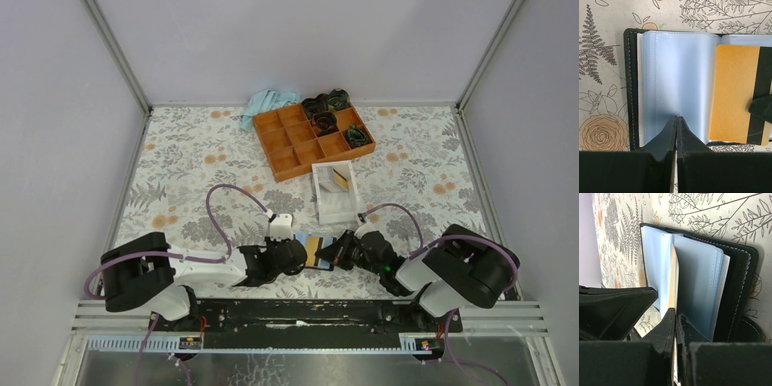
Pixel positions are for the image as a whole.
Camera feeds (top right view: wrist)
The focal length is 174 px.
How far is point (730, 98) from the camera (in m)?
0.149
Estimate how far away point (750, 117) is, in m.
0.150
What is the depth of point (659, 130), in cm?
14.7
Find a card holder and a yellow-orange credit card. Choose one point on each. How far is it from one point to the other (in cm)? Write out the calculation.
Card holder: at (681, 72), depth ≈ 14.2 cm
Yellow-orange credit card: at (733, 92), depth ≈ 14.8 cm
Gap across the image ≈ 4.8 cm
Depth gap = 14.8 - 14.2 = 0.6 cm
Straight-line distance = sqrt(gap across the image^2 + depth gap^2) = sqrt(4.8^2 + 0.6^2) = 4.8 cm
